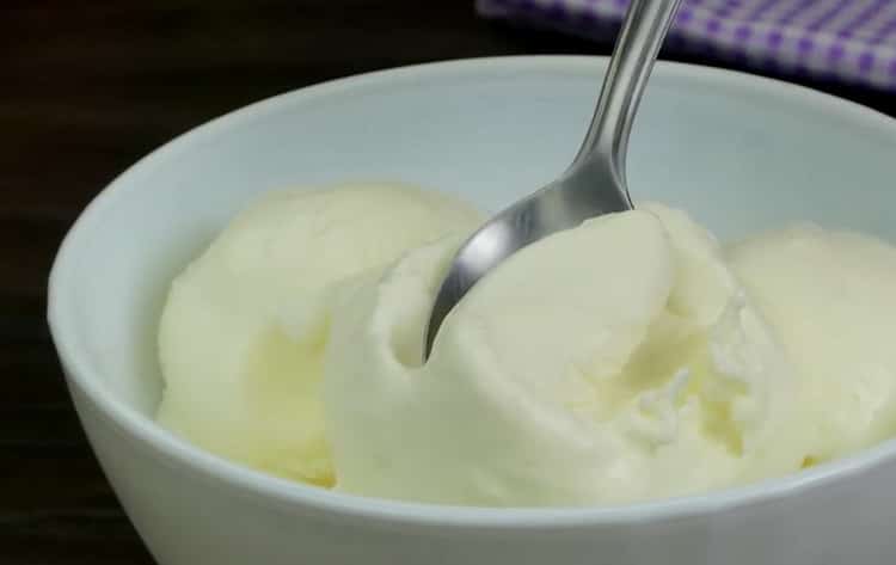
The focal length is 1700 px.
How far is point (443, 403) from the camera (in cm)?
21.8
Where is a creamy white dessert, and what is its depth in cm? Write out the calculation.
Position in the image: (280, 318)
Opposite edges: (194, 442), (378, 184)
Apparent span = √((378 − 194)² + (442 − 184)²) = 317 px
Actual span ≈ 4.8 cm
Depth = focal length × actual span / apparent span = 1700 × 4.8 / 317 = 25.7 cm
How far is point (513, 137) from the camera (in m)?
0.32
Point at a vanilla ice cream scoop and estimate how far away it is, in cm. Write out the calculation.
Position in the image: (560, 374)
Opposite edges: (324, 392), (786, 360)
Apparent span = √((786 − 324)² + (392 − 360)²) = 463 px
Actual span ≈ 6.1 cm
Depth = focal length × actual span / apparent span = 1700 × 6.1 / 463 = 22.4 cm
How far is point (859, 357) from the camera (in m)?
0.24
